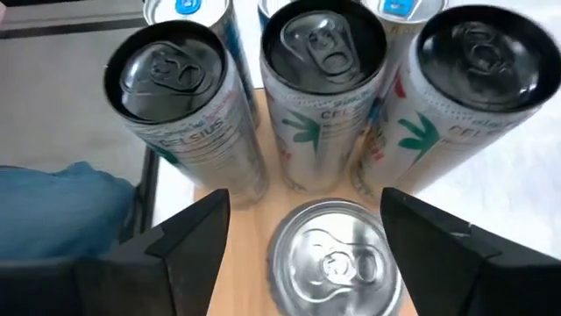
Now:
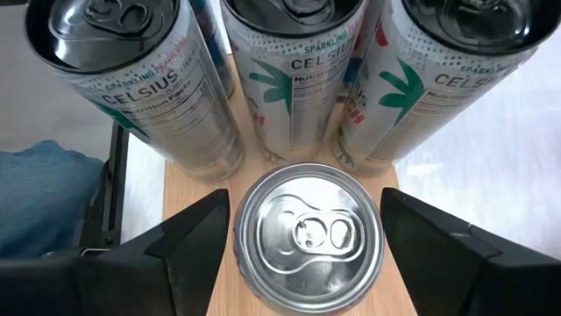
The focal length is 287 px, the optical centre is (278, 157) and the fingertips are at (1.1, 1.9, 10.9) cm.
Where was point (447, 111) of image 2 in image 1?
[461, 155]
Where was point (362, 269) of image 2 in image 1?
[386, 299]
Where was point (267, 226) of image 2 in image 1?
[298, 258]
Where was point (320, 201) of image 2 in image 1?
[347, 236]
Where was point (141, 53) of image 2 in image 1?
[196, 108]
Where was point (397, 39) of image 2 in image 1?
[414, 94]
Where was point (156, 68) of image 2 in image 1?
[207, 117]
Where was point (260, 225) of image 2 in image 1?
[292, 256]
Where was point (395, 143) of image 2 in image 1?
[413, 179]
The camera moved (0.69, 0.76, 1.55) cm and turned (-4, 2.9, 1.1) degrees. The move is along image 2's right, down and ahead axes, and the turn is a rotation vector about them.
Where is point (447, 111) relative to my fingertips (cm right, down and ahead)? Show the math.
Same point in image 1: (461, 155)
Lens distortion: small
Corrected for the turn = (461, 155) rotated by (4, -2.9, -1.1) degrees = (441, 132)
Shift in y = 132 - 111 = 21 px
Pixels from centre = 132 - 157 = -25 px
Depth = (focal length · move down - pixels from centre · move ahead) / shift = (287 · 0.76 - (-25) · 1.55) / 21 = (218.12 - (-38.75)) / 21 = 256.87 / 21 = 12.2 cm
Right of the camera = (x - centre x) · depth / focal length = (447 - 278) · 12.2 / 287 = 7.2 cm
Down from the camera = (y - centre y) · depth / focal length = (111 - 157) · 12.2 / 287 = -2.0 cm
From the fingertips = (right, down, depth) - fingertips = (7.2, -2.0, 12.2) - (1.1, 1.9, 10.9) = (6.1, -3.9, 1.3) cm
Is that point where the fingertips would close? no
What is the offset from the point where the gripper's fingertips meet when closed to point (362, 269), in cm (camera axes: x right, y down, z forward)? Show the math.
Same point in image 1: (386, 299)
Lens distortion: small
Corrected for the turn = (386, 299) rotated by (4, -2.9, -1.1) degrees = (369, 271)
Shift in x = 369 - 362 = 7 px, too small to triangulate
Depth by eye ≈ 10.6 cm
Right of the camera = (x - centre x) · depth / focal length = (362 - 278) · 10.6 / 287 = 3.1 cm
Down from the camera = (y - centre y) · depth / focal length = (269 - 157) · 10.6 / 287 = 4.1 cm
From the fingertips = (right, down, depth) - fingertips = (3.1, 4.1, 10.6) - (1.1, 1.9, 10.9) = (2.0, 2.2, -0.3) cm
Is that point where the fingertips would close? no
